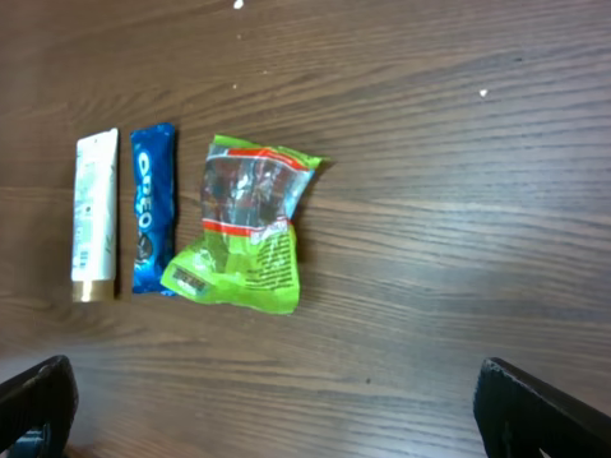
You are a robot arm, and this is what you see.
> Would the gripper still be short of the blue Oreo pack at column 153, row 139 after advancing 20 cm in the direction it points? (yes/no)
yes
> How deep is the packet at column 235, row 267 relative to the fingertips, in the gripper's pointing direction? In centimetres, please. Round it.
26 cm
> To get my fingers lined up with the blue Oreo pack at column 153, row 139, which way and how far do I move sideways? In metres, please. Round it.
0.14 m left
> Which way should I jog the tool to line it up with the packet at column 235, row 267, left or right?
left
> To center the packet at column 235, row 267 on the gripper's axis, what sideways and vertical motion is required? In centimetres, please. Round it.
4 cm left / 12 cm down
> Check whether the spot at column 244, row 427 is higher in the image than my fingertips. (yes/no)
no
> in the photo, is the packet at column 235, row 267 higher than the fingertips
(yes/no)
yes
